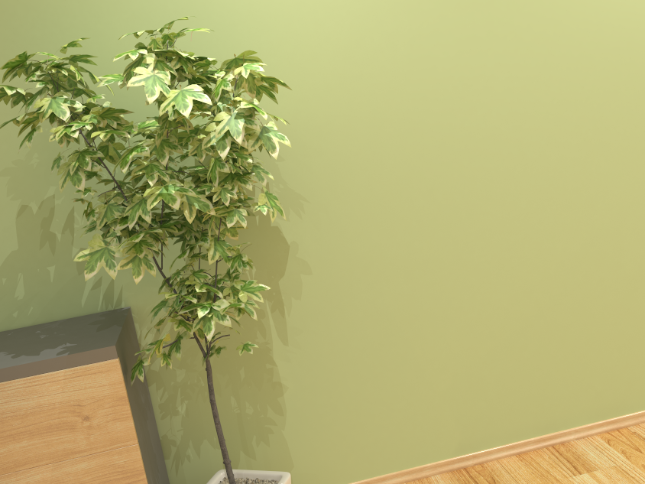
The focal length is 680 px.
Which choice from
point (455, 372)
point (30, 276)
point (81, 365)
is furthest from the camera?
point (455, 372)

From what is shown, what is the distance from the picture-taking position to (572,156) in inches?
108

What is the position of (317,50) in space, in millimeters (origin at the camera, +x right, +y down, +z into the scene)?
(-18, -705, 2494)

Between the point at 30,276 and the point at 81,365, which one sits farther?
the point at 30,276

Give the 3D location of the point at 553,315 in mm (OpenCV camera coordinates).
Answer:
(975, 309, 2842)

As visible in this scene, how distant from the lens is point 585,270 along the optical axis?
9.30ft

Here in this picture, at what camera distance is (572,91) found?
2.69 m

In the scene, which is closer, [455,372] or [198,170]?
[198,170]

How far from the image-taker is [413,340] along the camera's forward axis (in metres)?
2.75

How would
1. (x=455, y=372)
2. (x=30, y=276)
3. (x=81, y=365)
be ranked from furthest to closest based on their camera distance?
(x=455, y=372) > (x=30, y=276) > (x=81, y=365)

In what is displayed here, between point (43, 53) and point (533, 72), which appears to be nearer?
point (43, 53)

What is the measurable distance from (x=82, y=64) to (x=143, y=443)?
4.28 ft

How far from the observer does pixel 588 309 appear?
9.41 ft

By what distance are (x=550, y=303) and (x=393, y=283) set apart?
70 cm

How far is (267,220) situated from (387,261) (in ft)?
1.64

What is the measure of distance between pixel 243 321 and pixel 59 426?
2.55ft

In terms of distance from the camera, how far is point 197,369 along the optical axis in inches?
103

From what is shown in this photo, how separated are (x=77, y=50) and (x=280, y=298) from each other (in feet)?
3.75

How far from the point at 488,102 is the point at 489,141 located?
0.15 metres

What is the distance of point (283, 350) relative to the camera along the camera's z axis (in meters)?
2.66

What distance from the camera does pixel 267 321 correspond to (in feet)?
8.63

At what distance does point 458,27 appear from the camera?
2.57 metres

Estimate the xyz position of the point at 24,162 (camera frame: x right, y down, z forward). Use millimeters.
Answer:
(-1038, -277, 2382)
